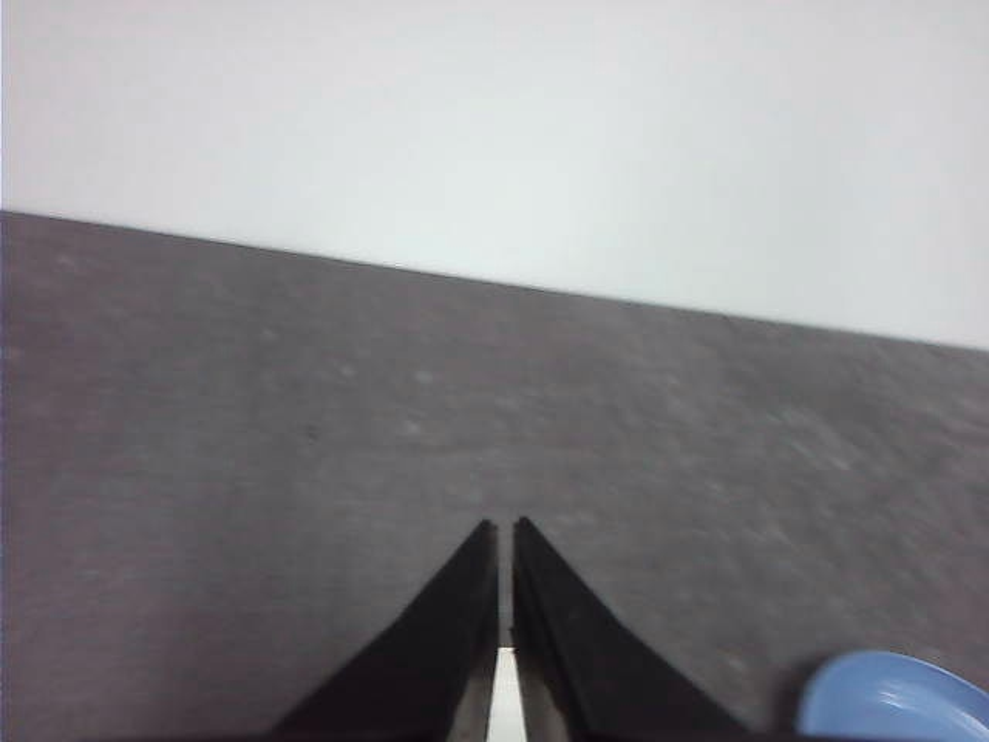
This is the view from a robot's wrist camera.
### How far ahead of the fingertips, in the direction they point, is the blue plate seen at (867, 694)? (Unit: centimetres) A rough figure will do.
25 cm

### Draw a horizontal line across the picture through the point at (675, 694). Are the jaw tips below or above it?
Above

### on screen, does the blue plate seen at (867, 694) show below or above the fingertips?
Below

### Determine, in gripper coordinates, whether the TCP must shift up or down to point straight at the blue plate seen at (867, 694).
Down

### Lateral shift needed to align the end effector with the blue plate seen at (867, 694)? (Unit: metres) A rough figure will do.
Right: 0.23 m

